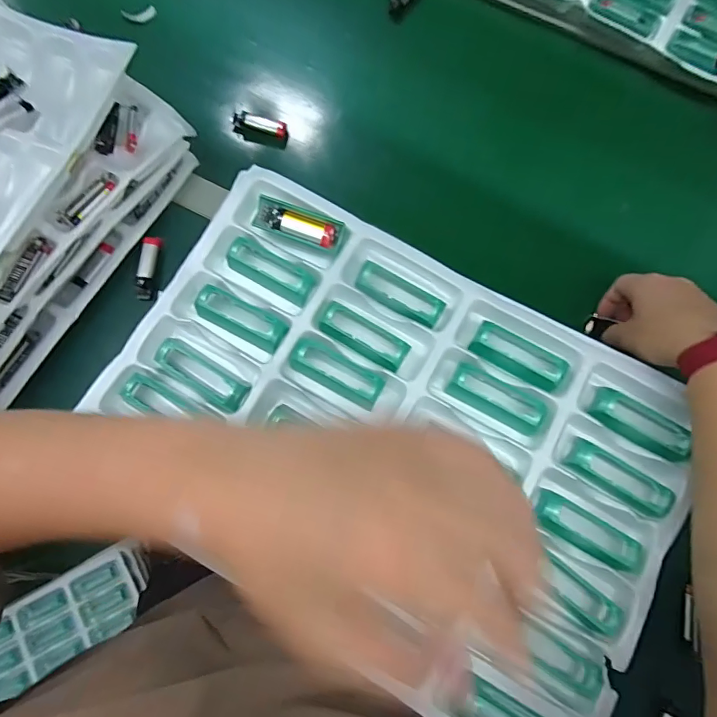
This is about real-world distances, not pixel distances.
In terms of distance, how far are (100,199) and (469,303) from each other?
371 mm

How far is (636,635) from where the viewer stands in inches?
12.90

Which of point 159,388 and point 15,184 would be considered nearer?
point 159,388

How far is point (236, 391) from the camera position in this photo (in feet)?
1.168

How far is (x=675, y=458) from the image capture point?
1.194 feet

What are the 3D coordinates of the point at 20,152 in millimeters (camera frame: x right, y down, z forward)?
(-317, -192, 419)

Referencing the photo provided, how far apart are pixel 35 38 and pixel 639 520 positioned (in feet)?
2.329

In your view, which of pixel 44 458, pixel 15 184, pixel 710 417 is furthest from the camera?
pixel 15 184

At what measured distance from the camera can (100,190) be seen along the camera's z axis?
0.444 m

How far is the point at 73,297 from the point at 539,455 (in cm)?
47.3

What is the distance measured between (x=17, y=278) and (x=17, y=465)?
285 millimetres

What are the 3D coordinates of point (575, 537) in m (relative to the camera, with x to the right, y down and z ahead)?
(0.166, 0.139, 0.347)

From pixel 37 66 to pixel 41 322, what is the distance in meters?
0.252

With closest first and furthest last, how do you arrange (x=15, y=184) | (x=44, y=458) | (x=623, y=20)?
(x=44, y=458)
(x=15, y=184)
(x=623, y=20)

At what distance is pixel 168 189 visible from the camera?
0.506 m

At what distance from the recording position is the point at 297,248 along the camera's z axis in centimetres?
40.6

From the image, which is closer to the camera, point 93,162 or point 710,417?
point 710,417

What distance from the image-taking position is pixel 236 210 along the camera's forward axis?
0.409m

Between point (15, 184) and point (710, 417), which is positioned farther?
point (15, 184)

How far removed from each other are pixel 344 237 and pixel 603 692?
39.9 centimetres

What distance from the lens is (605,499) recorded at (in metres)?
0.360

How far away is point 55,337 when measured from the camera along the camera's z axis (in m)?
0.453

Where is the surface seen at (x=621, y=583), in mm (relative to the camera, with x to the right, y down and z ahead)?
(198, 170, 339)
